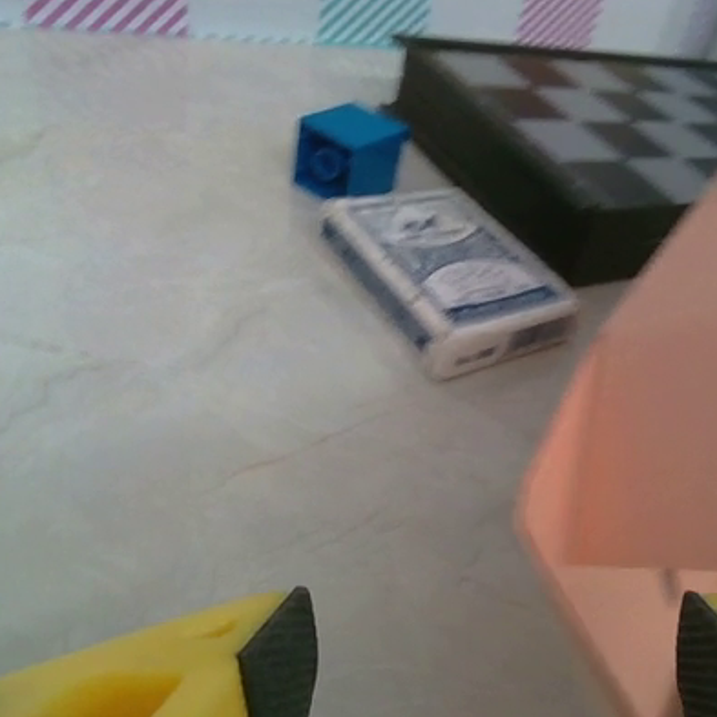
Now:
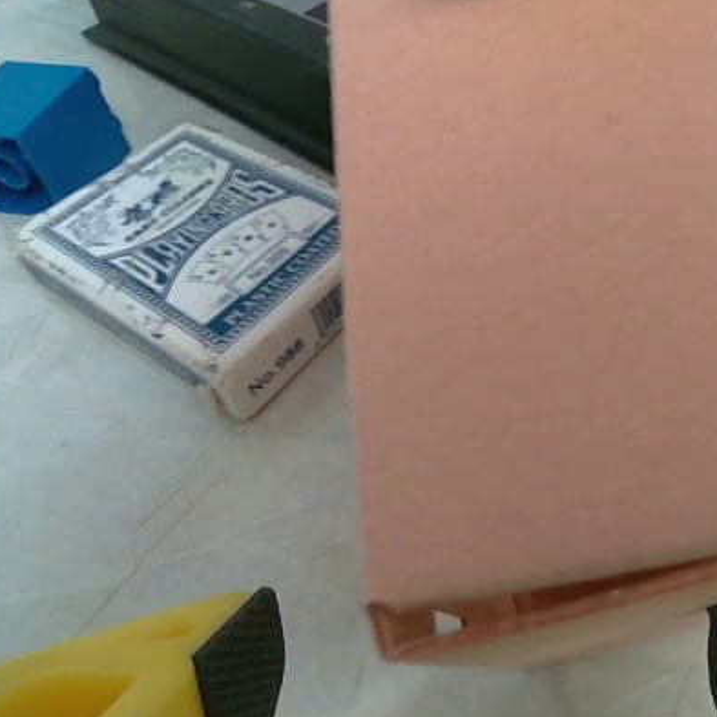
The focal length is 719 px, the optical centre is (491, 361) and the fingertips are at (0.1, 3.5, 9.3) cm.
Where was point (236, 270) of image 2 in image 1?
[471, 288]
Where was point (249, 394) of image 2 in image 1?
[454, 363]
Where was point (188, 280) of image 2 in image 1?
[439, 279]
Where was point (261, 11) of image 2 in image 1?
[534, 150]
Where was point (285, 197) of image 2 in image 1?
[510, 261]
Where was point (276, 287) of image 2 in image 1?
[495, 309]
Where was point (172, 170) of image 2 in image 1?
[438, 212]
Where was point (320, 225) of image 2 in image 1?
[530, 287]
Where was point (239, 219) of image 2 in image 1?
[479, 260]
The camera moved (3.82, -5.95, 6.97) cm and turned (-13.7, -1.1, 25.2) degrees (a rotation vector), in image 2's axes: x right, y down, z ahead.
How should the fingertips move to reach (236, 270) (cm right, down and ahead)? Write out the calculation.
Match in image 1: (471, 288)
Lens distortion: small
Corrected for the turn = (471, 288) rotated by (13.7, 1.1, -25.2) degrees = (414, 126)
Parallax in x = 414 - 236 = 178 px
Pixels from centre = 414 - 491 = -77 px
Depth = (focal length * move right - pixels from centre * move ahead) / parallax = (719 * 3.82 - (-77) * 6.97) / 178 = (2746.58 - (-536.69)) / 178 = 3283.27 / 178 = 18.4 cm
Right of the camera = (x - centre x) * depth / focal length = (236 - 491) * 18.4 / 719 = -6.5 cm
Down from the camera = (y - centre y) * depth / focal length = (270 - 361) * 18.4 / 719 = -2.3 cm
Offset = (right, down, depth) - fingertips = (-6.5, -2.3, 18.4) - (0.1, 3.5, 9.3) = (-6.6, -5.8, 9.1) cm
Would the fingertips close on that exact spot? no
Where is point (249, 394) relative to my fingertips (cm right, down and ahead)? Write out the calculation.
Match in image 1: (454, 363)
Lens distortion: small
Corrected for the turn = (454, 363) rotated by (13.7, 1.1, -25.2) degrees = (433, 207)
Parallax in y = 207 - 394 = -187 px
Pixels from centre = 207 - 361 = -154 px
Depth = (focal length * move down - pixels from centre * move ahead) / parallax = (719 * (-5.95) - (-154) * 6.97) / (-187) = (-4278.05 - (-1073.38)) / (-187) = -3204.67 / (-187) = 17.1 cm
Right of the camera = (x - centre x) * depth / focal length = (249 - 491) * 17.1 / 719 = -5.8 cm
Down from the camera = (y - centre y) * depth / focal length = (394 - 361) * 17.1 / 719 = 0.8 cm
Offset = (right, down, depth) - fingertips = (-5.8, 0.8, 17.1) - (0.1, 3.5, 9.3) = (-5.9, -2.7, 7.8) cm
Would the fingertips close on that exact spot? no
